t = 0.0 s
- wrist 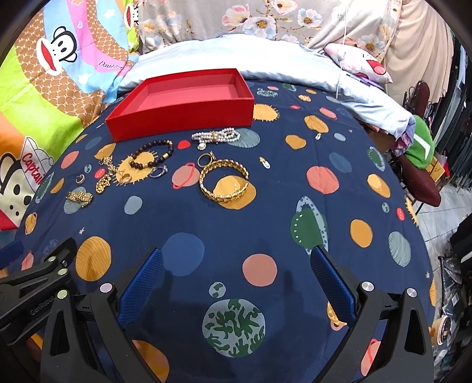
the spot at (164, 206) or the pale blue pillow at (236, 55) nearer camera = The spot at (164, 206).
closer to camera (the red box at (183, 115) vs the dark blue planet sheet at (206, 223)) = The dark blue planet sheet.
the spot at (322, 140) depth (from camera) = 0.275 meters.
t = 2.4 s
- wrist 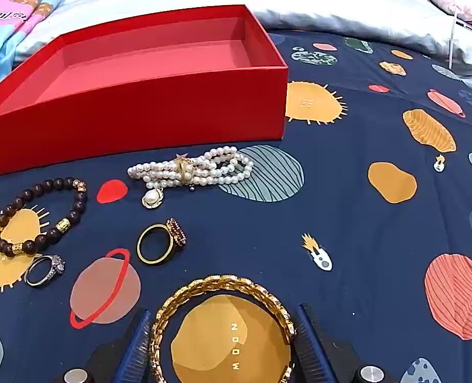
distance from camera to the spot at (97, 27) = 0.338 meters.
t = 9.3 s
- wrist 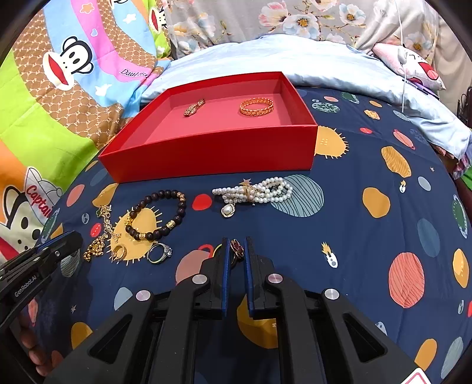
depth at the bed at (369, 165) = 0.166 meters.
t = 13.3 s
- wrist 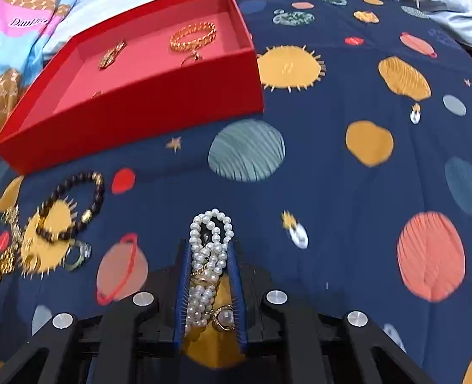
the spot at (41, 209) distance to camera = 0.171 meters.
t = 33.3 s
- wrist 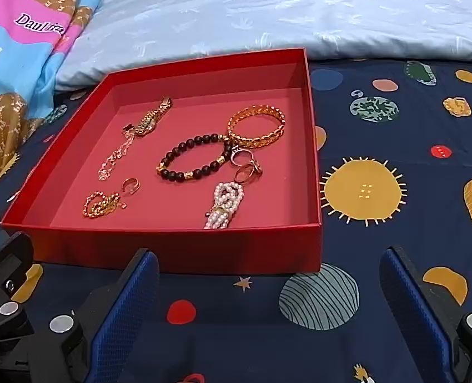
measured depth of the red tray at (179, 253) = 0.211 meters.
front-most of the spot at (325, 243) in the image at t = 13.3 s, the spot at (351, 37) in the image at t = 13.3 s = The spot at (325, 243) in the image at t = 13.3 s.
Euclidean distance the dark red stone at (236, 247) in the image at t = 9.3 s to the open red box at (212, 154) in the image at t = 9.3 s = 0.087 meters.
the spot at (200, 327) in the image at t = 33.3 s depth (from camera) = 0.205 meters.
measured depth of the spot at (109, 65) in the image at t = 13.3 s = 0.288 meters.
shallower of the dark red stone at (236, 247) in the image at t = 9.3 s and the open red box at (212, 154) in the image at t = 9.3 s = The dark red stone.
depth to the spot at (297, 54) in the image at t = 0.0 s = 0.790 meters.
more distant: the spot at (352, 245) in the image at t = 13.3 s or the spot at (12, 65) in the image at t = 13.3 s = The spot at (12, 65) in the image at t = 13.3 s.
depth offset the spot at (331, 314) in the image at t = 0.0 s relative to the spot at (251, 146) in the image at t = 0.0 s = -0.130 meters.
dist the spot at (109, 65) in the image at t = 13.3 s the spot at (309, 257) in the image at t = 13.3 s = 0.325 meters.
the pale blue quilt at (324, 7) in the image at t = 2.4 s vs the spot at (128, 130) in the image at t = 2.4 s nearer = The spot at (128, 130) in the image at t = 2.4 s.
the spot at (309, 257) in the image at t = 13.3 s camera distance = 0.124 meters.
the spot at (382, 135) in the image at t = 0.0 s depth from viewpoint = 0.517 meters.
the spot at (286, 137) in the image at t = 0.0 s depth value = 0.270 meters.
